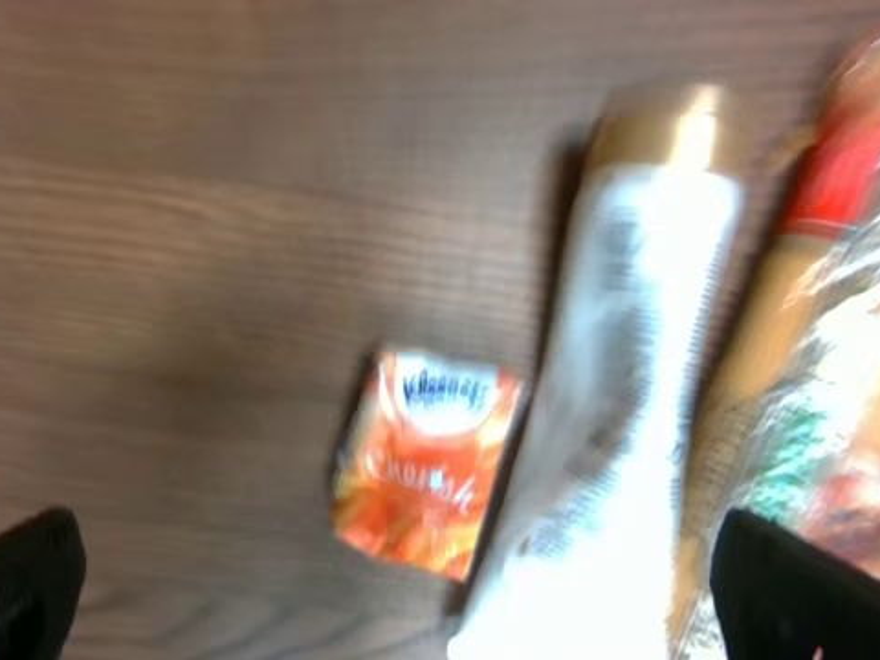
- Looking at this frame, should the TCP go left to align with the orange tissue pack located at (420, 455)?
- nope
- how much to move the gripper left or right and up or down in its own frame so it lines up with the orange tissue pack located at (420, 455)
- right: 0.4in, down: 2.1in
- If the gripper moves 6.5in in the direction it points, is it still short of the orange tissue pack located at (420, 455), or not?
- nope
